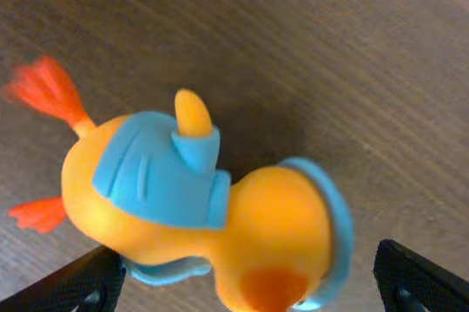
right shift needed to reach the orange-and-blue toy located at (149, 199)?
no
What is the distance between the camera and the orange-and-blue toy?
Approximately 8.3 centimetres.
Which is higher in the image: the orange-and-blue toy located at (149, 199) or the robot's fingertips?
The orange-and-blue toy located at (149, 199) is higher in the image.
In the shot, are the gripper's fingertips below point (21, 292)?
No.
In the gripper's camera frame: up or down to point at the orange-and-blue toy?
Up, as the camera sees it.
